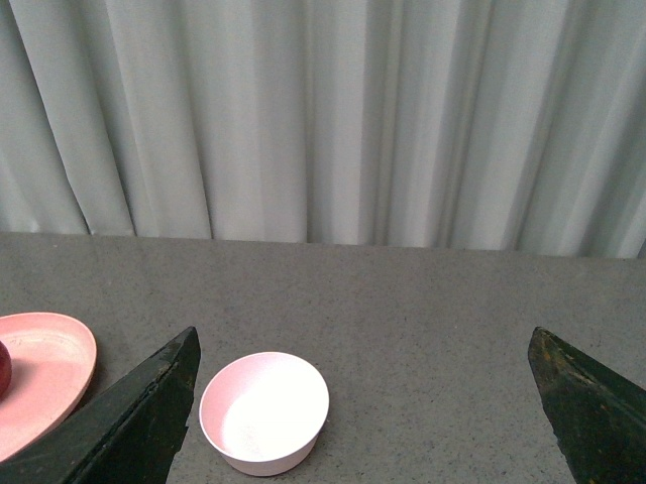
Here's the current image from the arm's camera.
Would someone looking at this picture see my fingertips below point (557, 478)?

No.

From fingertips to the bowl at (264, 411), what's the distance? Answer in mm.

It measures 359 mm.

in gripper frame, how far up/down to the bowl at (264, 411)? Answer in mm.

Move the gripper 289 mm down.

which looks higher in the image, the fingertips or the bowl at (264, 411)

In the image, the fingertips appear higher than the bowl at (264, 411).

